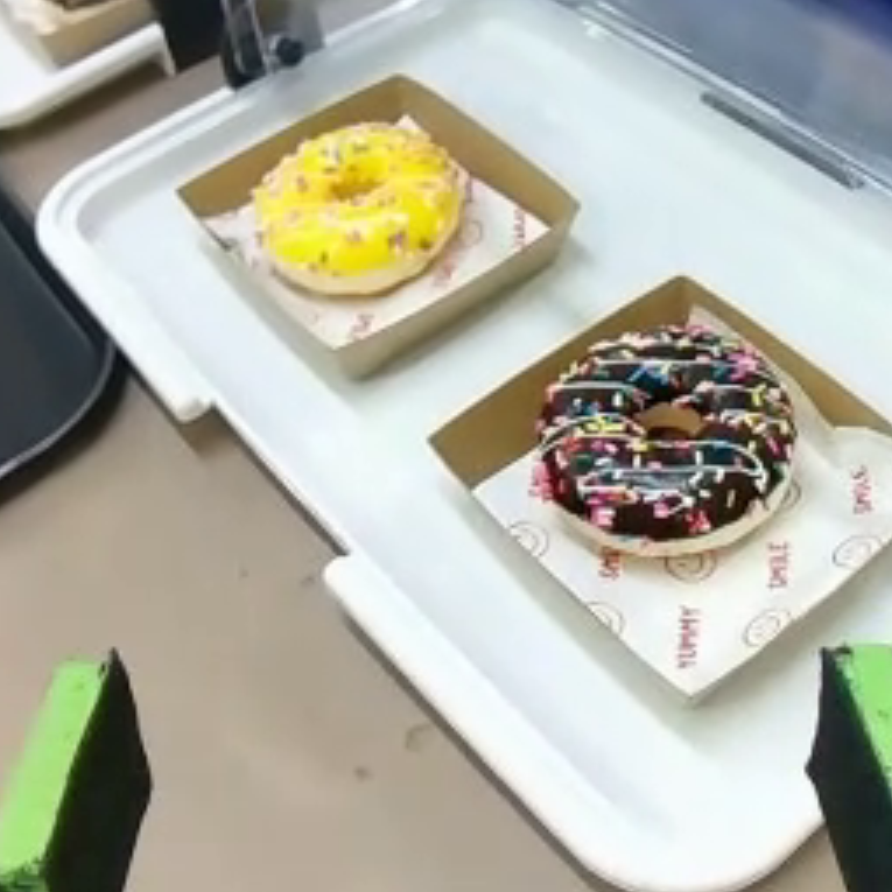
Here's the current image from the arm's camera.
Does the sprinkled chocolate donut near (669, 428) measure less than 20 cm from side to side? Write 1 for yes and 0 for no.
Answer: 1
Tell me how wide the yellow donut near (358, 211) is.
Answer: about 9.1 cm
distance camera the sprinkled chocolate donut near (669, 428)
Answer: about 44.3 cm
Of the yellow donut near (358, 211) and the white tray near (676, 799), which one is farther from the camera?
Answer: the yellow donut
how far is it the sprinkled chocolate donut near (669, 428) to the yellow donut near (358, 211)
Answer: about 17.9 cm
